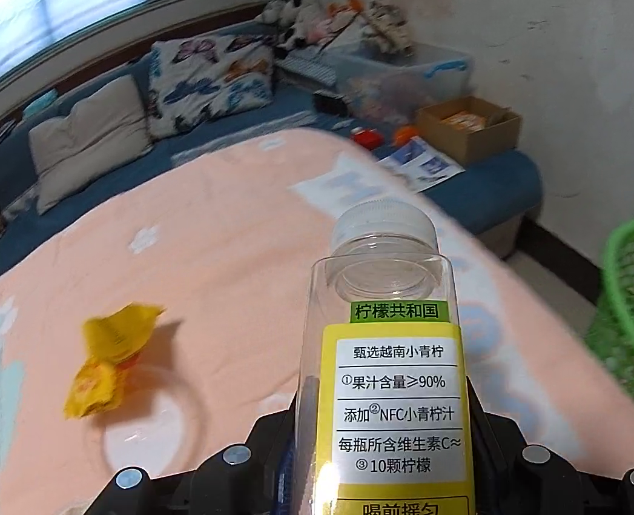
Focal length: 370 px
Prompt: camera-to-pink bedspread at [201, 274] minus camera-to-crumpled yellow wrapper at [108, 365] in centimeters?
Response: 11.8 centimetres.

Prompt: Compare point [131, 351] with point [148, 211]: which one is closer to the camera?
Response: Point [131, 351].

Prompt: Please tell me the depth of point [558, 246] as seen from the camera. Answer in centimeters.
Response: 101.9 centimetres.

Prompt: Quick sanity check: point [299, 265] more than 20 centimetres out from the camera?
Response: Yes.

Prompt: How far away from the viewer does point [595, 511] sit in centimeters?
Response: 4.7 centimetres.

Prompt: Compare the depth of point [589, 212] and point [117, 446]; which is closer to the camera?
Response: Point [117, 446].

